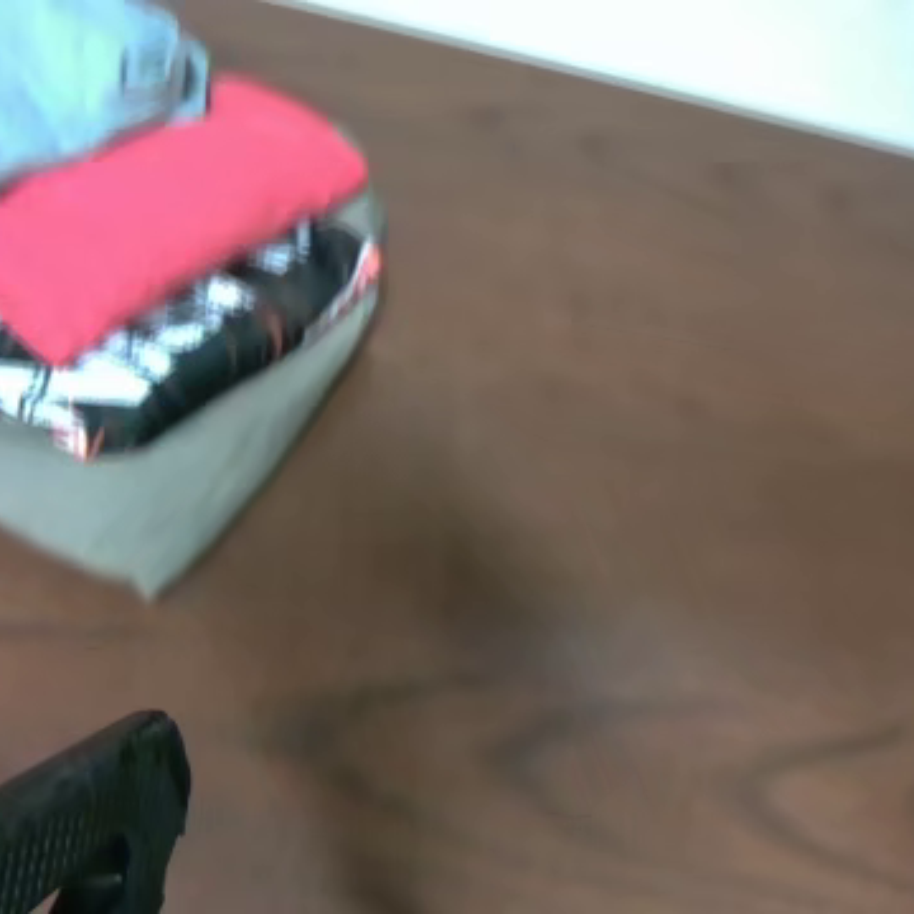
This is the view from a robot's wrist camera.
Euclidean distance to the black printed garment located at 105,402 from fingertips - 32.4 centimetres.
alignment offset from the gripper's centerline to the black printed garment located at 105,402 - Left: 19.9 centimetres; down: 5.9 centimetres.
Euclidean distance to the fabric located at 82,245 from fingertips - 35.0 centimetres.
